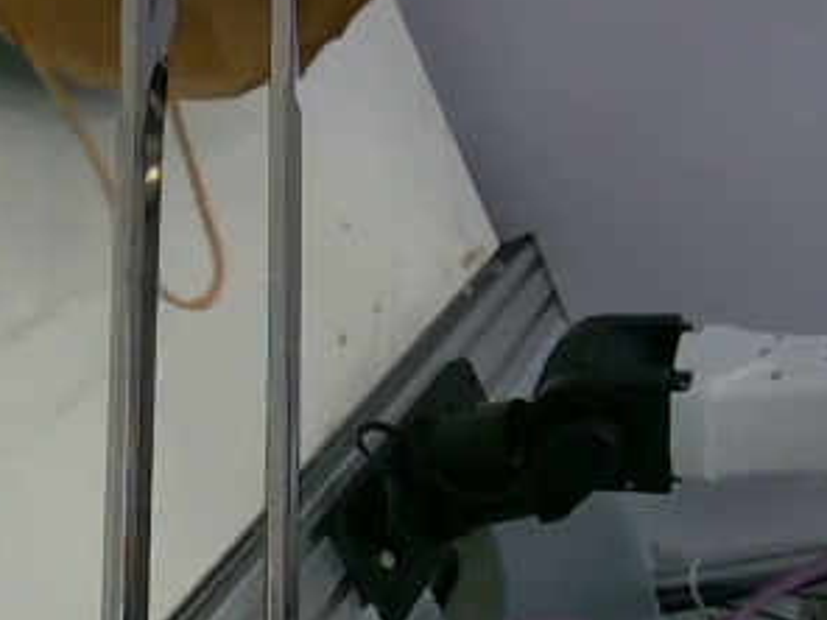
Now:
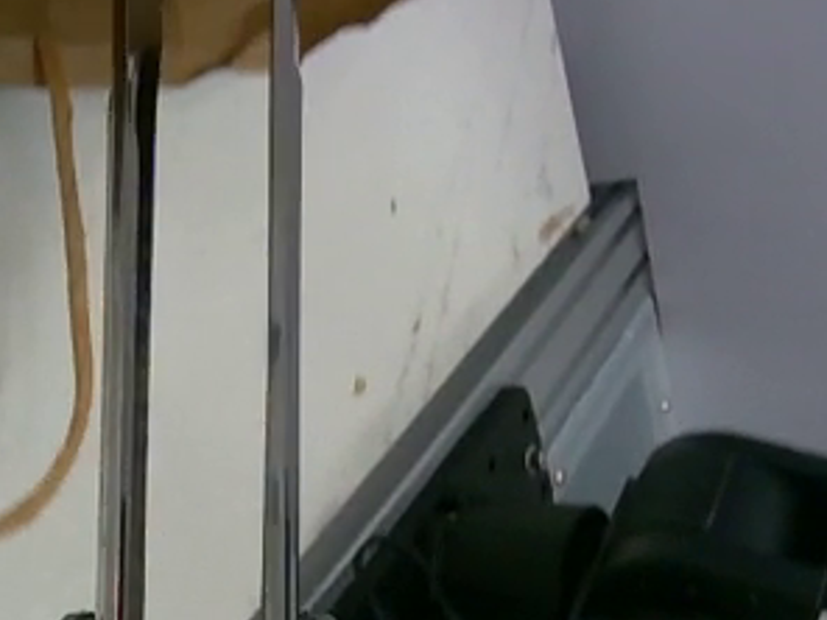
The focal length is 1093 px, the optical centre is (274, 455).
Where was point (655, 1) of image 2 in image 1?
[516, 97]
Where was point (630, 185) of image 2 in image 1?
[528, 238]
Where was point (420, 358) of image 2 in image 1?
[384, 332]
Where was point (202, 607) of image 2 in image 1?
[255, 464]
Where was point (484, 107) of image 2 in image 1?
[402, 169]
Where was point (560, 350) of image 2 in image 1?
[493, 346]
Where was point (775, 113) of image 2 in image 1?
[620, 160]
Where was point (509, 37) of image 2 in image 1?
[413, 125]
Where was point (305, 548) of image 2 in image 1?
[321, 444]
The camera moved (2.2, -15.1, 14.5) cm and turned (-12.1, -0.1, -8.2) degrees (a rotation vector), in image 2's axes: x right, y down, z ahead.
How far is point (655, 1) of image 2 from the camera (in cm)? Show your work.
Same point in image 1: (516, 97)
Lens distortion: small
With the camera's turn undone = (516, 97) rotated by (12.1, 0.1, 8.2) degrees = (612, -137)
Shift in y = -137 − 1 = -138 px
Pixels from centre = -137 − 455 = -592 px
Depth = (focal length × move down − pixels from centre × move ahead) ÷ shift = (1093 × (-15.1) − (-592) × 14.5) ÷ (-138) = (-16504.3 − (-8584)) ÷ (-138) = -7920.3 ÷ (-138) = 57.4 cm
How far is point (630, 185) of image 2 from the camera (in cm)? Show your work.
Same point in image 1: (528, 238)
Lens distortion: small
With the camera's turn undone = (528, 238) rotated by (12.1, 0.1, 8.2) degrees = (594, 27)
Shift in y = 27 − 185 = -158 px
Pixels from centre = 27 − 455 = -428 px
Depth = (focal length × move down − pixels from centre × move ahead) ÷ shift = (1093 × (-15.1) − (-428) × 14.5) ÷ (-158) = (-16504.3 − (-6206)) ÷ (-158) = -10298.3 ÷ (-158) = 65.2 cm
